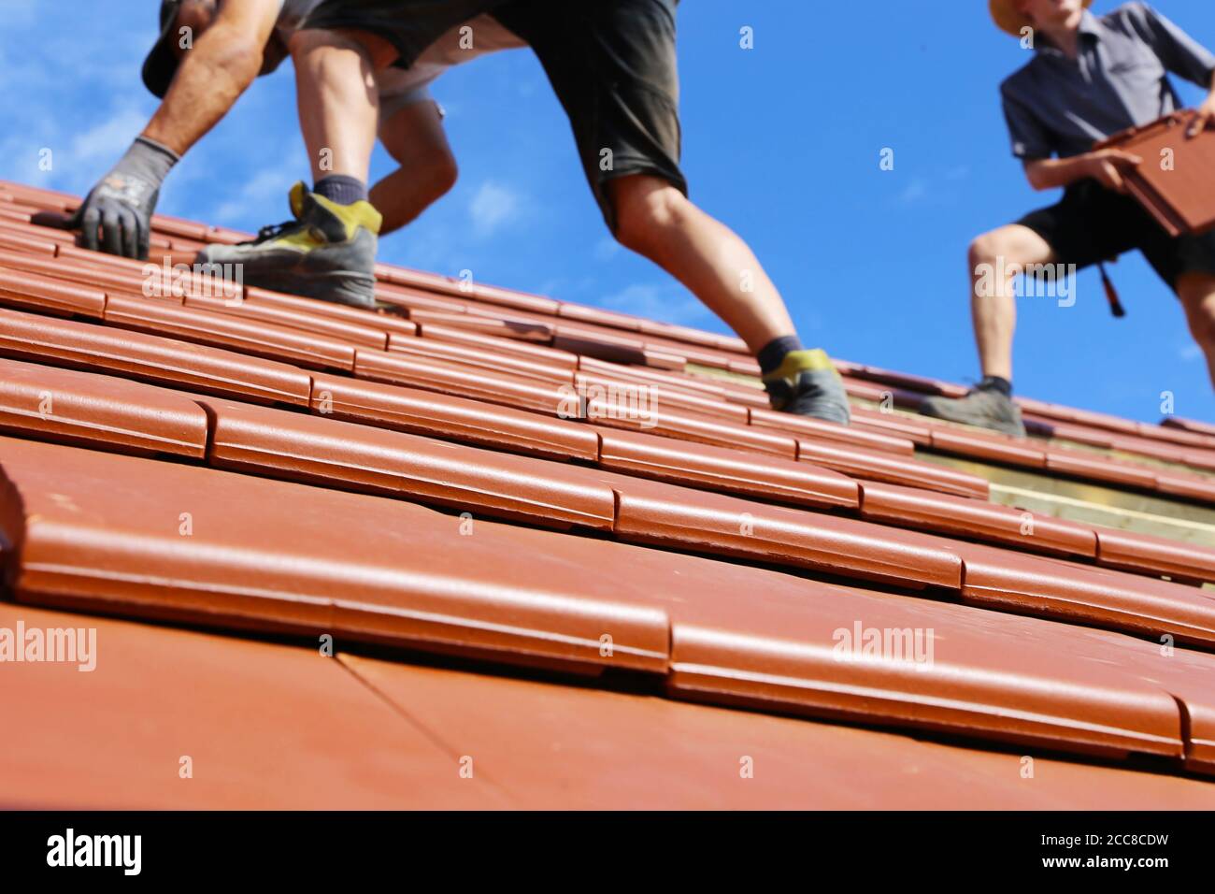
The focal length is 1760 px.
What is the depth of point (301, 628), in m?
1.587
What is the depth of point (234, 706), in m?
1.513
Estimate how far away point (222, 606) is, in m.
1.571
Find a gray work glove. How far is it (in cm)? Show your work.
Position in the image: (125, 201)
Opposite edges: (96, 250), (157, 142)
Size in pixels = sqrt((157 - 96)**2 + (250 - 142)**2) = 124 px
Physical size ~ 19.6 cm
Distance from the camera = focal length * physical size / size in pixels = 1760 * 19.6 / 124 = 278.2 cm
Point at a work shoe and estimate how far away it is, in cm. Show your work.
Position in the image: (310, 251)
Opposite edges: (195, 260), (373, 248)
Size in pixels = sqrt((373 - 195)**2 + (260 - 248)**2) = 178 px
Physical size ~ 28.1 cm
Distance from the camera = focal length * physical size / size in pixels = 1760 * 28.1 / 178 = 277.8 cm
